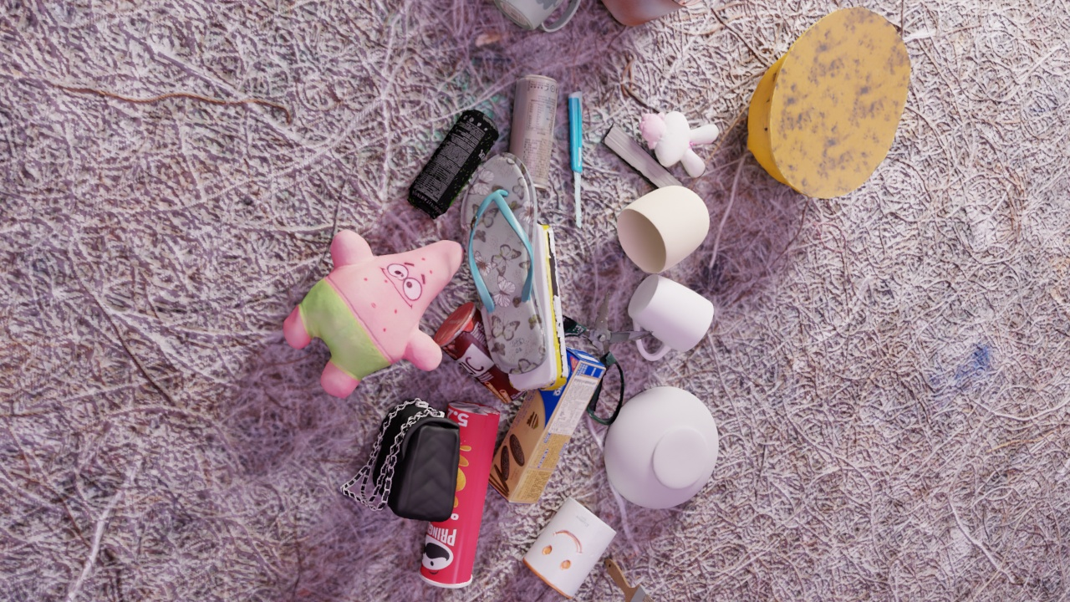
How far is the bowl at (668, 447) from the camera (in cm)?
107.3
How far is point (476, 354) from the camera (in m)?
0.93
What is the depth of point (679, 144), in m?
1.02
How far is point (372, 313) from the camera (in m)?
0.85
